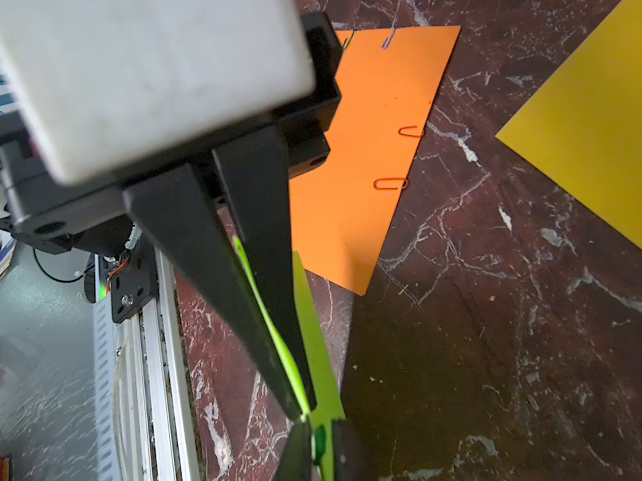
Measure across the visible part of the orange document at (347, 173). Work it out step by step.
True size: about 21.0 cm
Opposite edges: (313, 271), (400, 28)
Size in the image = sqrt((400 - 313)^2 + (271 - 28)^2) = 258 px
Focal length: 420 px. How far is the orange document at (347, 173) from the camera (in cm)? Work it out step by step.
Depth = focal length * true size / size in the image = 420 * 21.0 / 258 = 34.2 cm
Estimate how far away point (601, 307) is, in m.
0.219
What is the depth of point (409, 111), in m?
0.330
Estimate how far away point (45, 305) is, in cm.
59.2
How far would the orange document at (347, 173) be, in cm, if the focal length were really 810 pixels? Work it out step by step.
Depth = focal length * true size / size in the image = 810 * 21.0 / 258 = 65.9 cm
